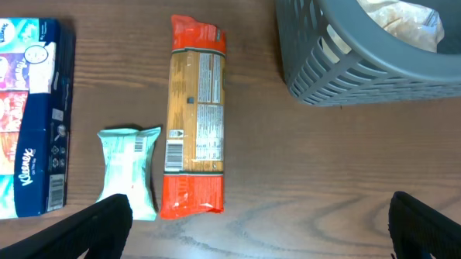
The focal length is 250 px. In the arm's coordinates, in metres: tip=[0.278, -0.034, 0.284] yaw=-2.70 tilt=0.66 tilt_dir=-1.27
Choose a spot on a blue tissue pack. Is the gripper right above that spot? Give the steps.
Blue tissue pack: at (36, 39)
Where the gripper would land: (227, 179)
Gap right in the picture ≈ -0.264 m
Gap up in the picture ≈ 0.186 m
Picture right, in the arm's axes = (cos(yaw), sin(yaw)) = (cos(-2.70), sin(-2.70)) = (-0.904, -0.427)
Picture up, in the arm's axes = (-sin(yaw), cos(yaw)) = (0.427, -0.904)
Move = gap right × picture right + gap up × picture up = -0.264 × (-0.904, -0.427) + 0.186 × (0.427, -0.904) = (0.318, -0.055) m
New position = tip + move = (0.278, -0.034) + (0.318, -0.055) = (0.596, -0.089) m
Distance to move = √(0.318² + (-0.055)²) = 0.323 m
Lined up (within 0.02 m)? 0.323 ≥ 0.02, so no
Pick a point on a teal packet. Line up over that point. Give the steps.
Teal packet: at (128, 143)
Where the gripper would land: (227, 179)
Gap right in the picture ≈ -0.139 m
Gap up in the picture ≈ 0.048 m
Picture right, in the arm's axes = (cos(yaw), sin(yaw)) = (cos(-2.70), sin(-2.70)) = (-0.904, -0.427)
Picture up, in the arm's axes = (-sin(yaw), cos(yaw)) = (0.427, -0.904)
Move = gap right × picture right + gap up × picture up = -0.139 × (-0.904, -0.427) + 0.048 × (0.427, -0.904) = (0.146, 0.016) m
New position = tip + move = (0.278, -0.034) + (0.146, 0.016) = (0.424, -0.018) m
Distance to move = √(0.146² + 0.016²) = 0.147 m
Lined up to begin with (within 0.02 m)? 0.147 ≥ 0.02, so no
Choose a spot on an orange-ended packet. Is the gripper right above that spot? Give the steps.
Orange-ended packet: at (194, 174)
Where the gripper would land: (227, 179)
Gap right in the picture ≈ -0.048 m
Gap up in the picture ≈ 0.008 m
Picture right, in the arm's axes = (cos(yaw), sin(yaw)) = (cos(-2.70), sin(-2.70)) = (-0.904, -0.427)
Picture up, in the arm's axes = (-sin(yaw), cos(yaw)) = (0.427, -0.904)
Move = gap right × picture right + gap up × picture up = -0.048 × (-0.904, -0.427) + 0.008 × (0.427, -0.904) = (0.047, 0.013) m
New position = tip + move = (0.278, -0.034) + (0.047, 0.013) = (0.325, -0.021) m
Distance to move = √(0.047² + 0.013²) = 0.049 m
Lined up (within 0.02 m)? 0.049 ≥ 0.02, so no
